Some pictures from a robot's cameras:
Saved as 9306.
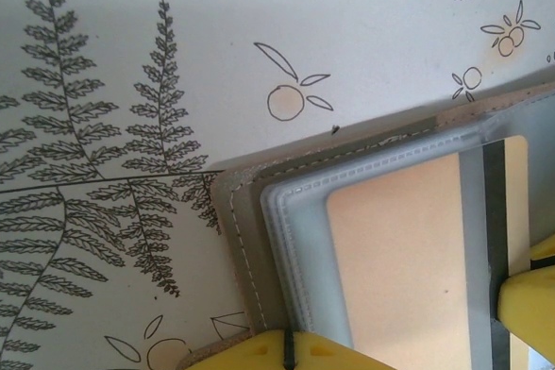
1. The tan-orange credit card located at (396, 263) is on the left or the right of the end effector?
Right
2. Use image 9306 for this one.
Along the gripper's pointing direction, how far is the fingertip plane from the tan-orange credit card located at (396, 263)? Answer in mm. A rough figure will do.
10 mm
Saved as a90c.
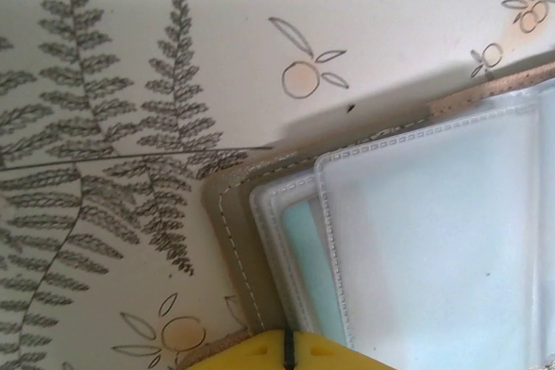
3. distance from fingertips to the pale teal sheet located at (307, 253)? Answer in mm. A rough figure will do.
27 mm
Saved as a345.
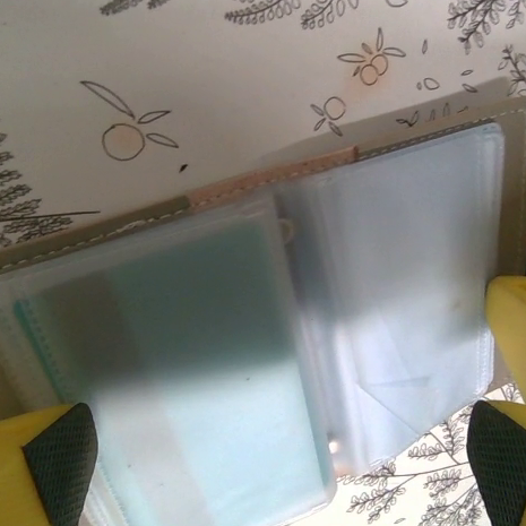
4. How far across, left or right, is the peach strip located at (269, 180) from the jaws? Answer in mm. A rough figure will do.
Left 3 mm
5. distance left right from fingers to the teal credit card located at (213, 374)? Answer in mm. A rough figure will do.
Left 16 mm
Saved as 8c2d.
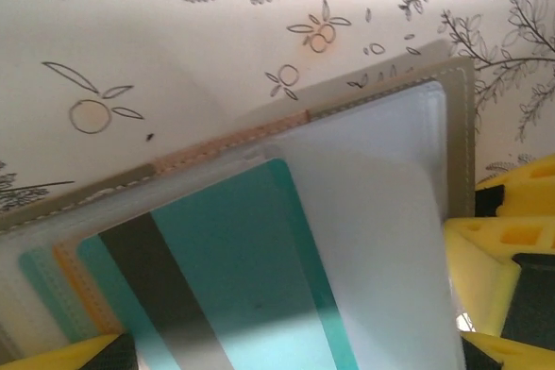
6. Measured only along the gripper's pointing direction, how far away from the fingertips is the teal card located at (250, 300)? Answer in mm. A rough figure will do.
13 mm
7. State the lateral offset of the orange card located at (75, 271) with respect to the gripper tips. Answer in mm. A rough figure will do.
Left 51 mm
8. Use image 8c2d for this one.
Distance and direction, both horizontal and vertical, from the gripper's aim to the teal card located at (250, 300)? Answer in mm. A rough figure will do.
Left 11 mm, up 5 mm
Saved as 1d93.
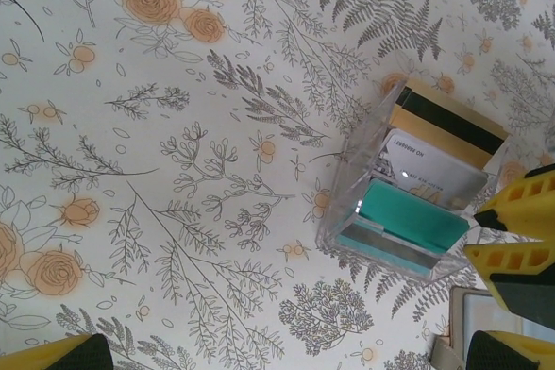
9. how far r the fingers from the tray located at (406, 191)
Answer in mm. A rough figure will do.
203 mm
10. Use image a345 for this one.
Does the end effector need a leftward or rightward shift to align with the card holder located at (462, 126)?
Right
